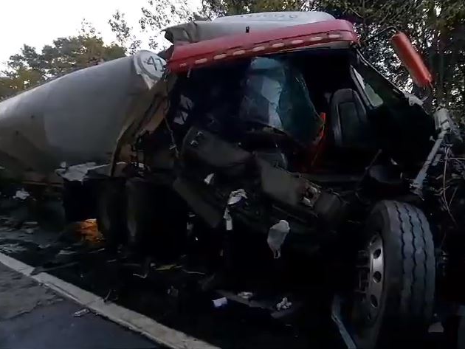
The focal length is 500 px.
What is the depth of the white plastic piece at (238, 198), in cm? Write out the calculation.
Endpoints: (227, 201), (246, 193)
Physical span ≈ 16.0 cm
Apparent span = √((246 − 227)² + (201 − 193)²) = 21 px
Distance = focal length × physical span / apparent span = 500 × 16.0 / 21 = 381.0 cm
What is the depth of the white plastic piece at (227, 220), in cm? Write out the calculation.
Endpoints: (226, 208), (230, 230)
Physical span ≈ 18.1 cm
Apparent span = √((230 − 226)² + (230 − 208)²) = 22 px
Distance = focal length × physical span / apparent span = 500 × 18.1 / 22 = 411.4 cm
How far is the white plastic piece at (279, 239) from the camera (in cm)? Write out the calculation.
Endpoints: (287, 221), (274, 258)
Physical span ≈ 26.4 cm
Apparent span = √((287 − 274)² + (258 − 221)²) = 39 px
Distance = focal length × physical span / apparent span = 500 × 26.4 / 39 = 338.5 cm
